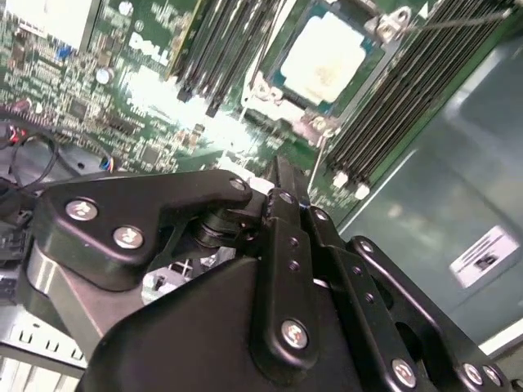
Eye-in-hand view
- If the board at pixel (122, 106) must leave the photo by the nearest side, which way does it travel, left or right?
= left
- Which side of the image has the board at pixel (122, 106) in it, right or left?
= left
